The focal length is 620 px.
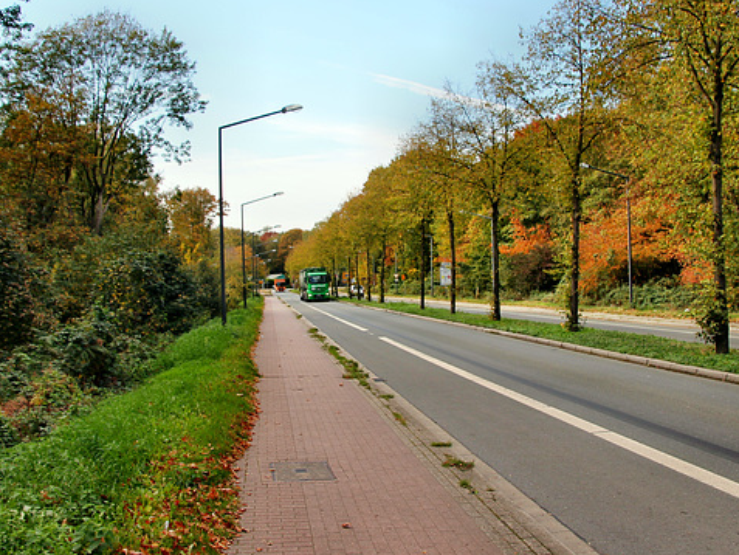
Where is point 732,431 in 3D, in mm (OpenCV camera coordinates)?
(4168, 1770, 7000)

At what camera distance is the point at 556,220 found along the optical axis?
4821 centimetres

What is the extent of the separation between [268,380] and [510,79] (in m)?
12.7

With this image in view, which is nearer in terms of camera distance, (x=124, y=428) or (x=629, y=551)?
(x=629, y=551)

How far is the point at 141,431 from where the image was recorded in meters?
6.22

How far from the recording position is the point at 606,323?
25.2 m

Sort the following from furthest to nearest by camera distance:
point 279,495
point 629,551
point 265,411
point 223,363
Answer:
point 223,363 → point 265,411 → point 279,495 → point 629,551

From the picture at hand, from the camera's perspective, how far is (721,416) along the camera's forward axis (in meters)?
7.75

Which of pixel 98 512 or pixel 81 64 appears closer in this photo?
pixel 98 512

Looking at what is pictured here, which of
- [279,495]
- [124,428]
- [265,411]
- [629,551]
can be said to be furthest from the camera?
[265,411]

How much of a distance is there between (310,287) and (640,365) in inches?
2189

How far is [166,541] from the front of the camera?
12.9ft

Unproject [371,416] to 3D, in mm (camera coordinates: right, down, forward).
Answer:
(27, 1899, 8514)

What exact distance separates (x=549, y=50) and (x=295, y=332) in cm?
1392

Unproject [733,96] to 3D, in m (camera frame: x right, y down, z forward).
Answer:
(7.42, -3.68, 12.20)

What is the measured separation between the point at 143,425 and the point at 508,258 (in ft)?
155

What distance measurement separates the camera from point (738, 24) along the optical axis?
36.1 feet

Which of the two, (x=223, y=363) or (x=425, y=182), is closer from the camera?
(x=223, y=363)

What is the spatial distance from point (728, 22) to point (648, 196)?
21.6 meters

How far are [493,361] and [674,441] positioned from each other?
7.03m

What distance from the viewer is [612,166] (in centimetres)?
4422

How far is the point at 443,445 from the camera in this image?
6887mm

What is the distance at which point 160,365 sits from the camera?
43.0 ft
